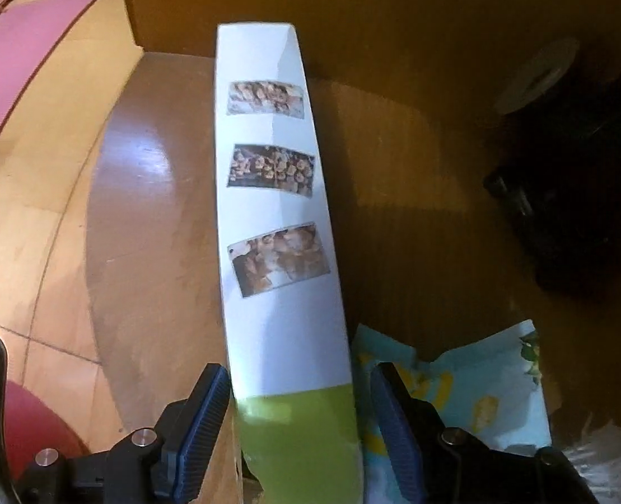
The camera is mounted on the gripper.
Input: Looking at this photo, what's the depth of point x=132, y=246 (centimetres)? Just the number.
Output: 17
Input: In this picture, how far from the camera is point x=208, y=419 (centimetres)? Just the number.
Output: 9
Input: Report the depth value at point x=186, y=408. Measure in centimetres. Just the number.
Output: 9
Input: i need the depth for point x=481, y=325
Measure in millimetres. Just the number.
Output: 195
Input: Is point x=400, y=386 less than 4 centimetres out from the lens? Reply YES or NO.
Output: NO
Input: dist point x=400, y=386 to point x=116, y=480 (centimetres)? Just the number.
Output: 8
